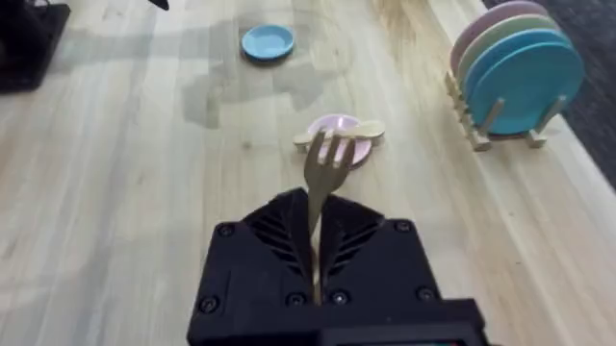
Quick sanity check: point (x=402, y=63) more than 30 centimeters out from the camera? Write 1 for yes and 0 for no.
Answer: 1
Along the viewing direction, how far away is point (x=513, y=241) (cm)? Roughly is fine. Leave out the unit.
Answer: 36
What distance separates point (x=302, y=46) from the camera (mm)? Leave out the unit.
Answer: 537
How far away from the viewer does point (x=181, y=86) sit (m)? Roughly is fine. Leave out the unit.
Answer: 0.50
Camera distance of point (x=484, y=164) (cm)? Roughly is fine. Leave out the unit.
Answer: 41
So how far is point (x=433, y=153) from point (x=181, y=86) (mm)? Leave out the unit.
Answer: 353
